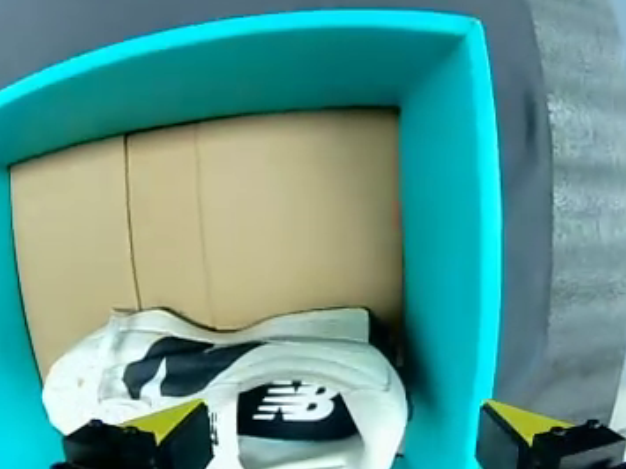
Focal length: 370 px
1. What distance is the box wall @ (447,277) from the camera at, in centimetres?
That's 17.0 cm.
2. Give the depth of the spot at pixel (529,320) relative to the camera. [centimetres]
Close to 27.0 cm.
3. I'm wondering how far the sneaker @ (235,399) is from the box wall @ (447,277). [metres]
Roughly 0.125 m in a straight line.
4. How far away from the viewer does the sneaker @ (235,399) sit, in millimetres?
Close to 180 mm.
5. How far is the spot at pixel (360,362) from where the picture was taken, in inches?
That's 7.7 in.
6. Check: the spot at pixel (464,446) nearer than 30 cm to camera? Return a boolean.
True
